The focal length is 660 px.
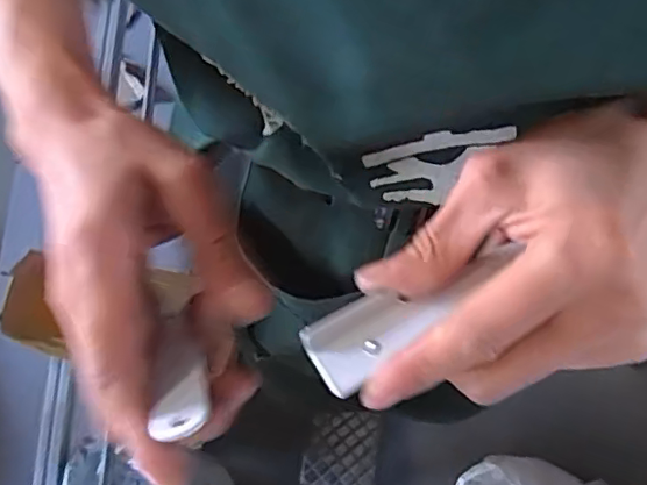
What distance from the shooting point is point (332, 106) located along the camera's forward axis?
0.724 ft

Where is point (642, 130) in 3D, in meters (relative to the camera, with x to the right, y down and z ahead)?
(0.107, -0.037, 0.208)

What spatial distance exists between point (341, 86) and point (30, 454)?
1.372 m

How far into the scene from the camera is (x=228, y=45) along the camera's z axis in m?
0.230

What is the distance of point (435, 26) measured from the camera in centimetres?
17.7

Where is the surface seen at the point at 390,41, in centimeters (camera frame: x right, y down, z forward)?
(2.0, -5.7, 18.6)

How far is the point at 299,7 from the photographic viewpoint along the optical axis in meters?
0.195

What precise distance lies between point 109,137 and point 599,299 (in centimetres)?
18.5

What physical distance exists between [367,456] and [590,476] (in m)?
0.412

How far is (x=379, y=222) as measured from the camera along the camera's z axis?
0.376 meters

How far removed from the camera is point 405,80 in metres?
0.198

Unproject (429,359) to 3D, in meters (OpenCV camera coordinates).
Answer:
(0.033, 0.035, 0.191)

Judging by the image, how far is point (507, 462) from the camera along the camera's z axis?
972mm

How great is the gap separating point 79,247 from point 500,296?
0.137m

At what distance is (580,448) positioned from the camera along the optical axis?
3.799 ft

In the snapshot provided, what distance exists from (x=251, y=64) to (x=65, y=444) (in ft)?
3.859

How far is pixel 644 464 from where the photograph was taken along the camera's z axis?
108.8cm
